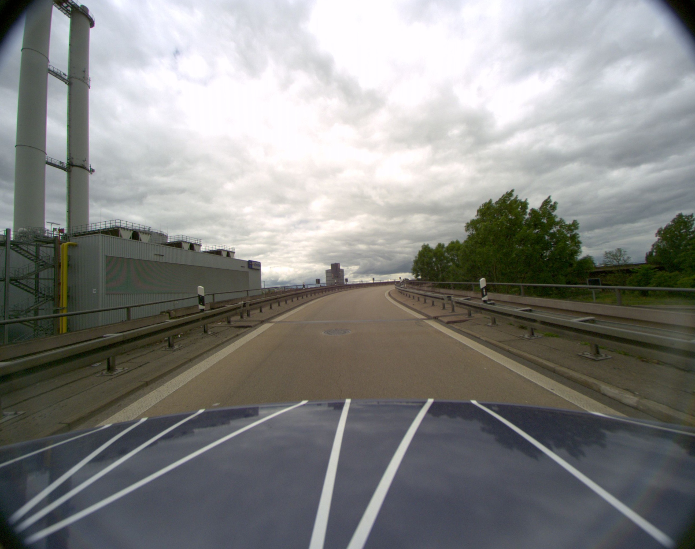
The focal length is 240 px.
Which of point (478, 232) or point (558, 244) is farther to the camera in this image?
point (478, 232)

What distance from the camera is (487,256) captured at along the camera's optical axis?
11.0 metres

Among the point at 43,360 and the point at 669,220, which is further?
the point at 669,220

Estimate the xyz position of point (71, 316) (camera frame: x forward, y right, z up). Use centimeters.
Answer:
(3167, -3600, -515)

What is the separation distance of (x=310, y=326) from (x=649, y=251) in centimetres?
9505

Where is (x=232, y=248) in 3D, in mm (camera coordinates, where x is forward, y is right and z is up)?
(57226, -27240, 6692)

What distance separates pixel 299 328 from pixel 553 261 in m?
11.4

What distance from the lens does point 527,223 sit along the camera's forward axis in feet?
44.2

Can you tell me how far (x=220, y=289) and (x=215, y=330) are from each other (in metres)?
48.3

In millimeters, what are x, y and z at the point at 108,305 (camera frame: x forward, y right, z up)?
(31382, -30919, -3583)

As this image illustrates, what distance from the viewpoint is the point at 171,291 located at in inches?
1575

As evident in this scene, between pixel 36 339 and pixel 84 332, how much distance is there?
355 inches

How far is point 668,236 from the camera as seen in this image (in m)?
57.9

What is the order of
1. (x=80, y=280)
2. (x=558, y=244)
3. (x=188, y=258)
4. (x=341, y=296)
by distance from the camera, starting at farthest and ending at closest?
1. (x=188, y=258)
2. (x=80, y=280)
3. (x=341, y=296)
4. (x=558, y=244)

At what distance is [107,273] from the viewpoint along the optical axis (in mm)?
31539

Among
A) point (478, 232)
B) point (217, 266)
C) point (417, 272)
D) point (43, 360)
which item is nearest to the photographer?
point (43, 360)

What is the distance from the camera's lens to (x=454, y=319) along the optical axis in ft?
28.3

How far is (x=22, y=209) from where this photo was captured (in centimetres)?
4787

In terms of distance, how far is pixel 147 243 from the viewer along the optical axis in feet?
121

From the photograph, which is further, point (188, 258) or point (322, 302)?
point (188, 258)

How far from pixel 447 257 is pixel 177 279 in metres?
42.5

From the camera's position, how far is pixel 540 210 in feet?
39.6

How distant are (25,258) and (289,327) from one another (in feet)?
166
